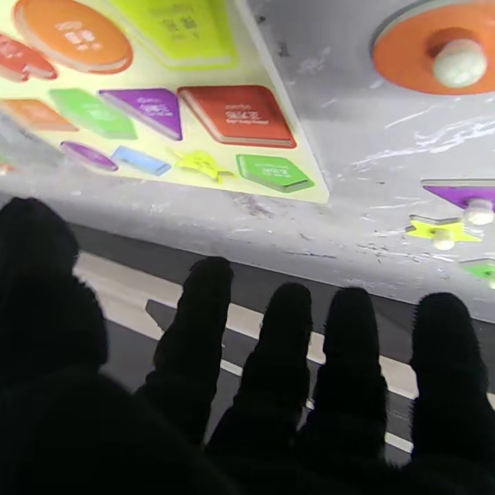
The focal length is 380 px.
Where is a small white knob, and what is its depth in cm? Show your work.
Pixel: (460, 60)
Endpoints: (460, 39), (460, 87)
Span in the image = 87 - 39 = 48 px
Physical span ≈ 1.3 cm
Distance from the camera = focal length * physical span / span in the image = 380 * 1.3 / 48 = 10.3 cm
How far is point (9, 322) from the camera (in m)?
0.06
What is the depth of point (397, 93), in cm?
13.7
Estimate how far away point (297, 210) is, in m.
0.27
